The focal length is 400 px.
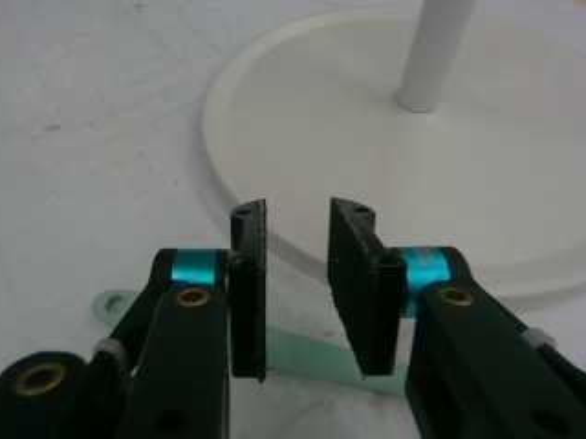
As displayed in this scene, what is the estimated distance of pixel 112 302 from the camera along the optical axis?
137 millimetres

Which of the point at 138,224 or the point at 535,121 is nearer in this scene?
the point at 138,224

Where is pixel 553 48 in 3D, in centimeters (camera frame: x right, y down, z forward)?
(14.0, -9.3, 22.7)

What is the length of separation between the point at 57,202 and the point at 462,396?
171 mm

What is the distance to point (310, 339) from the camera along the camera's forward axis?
5.20 inches

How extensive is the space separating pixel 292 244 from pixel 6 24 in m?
0.285

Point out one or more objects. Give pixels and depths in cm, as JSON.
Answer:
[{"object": "green strip", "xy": [301, 359], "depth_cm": 12.8}]

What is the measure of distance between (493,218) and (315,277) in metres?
0.069

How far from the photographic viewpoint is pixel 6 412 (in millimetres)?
44

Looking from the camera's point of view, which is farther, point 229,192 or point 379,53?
point 379,53

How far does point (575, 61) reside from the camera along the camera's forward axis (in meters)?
0.220

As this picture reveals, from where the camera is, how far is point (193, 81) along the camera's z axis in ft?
0.744

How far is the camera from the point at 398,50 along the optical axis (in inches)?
8.96

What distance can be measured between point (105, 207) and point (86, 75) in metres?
0.112

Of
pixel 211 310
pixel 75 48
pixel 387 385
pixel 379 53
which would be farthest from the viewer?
pixel 75 48

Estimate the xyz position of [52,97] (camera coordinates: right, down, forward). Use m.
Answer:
(-0.137, -0.070, 0.214)

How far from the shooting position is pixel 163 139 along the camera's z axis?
0.193m

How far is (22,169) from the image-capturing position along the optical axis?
17.8 centimetres
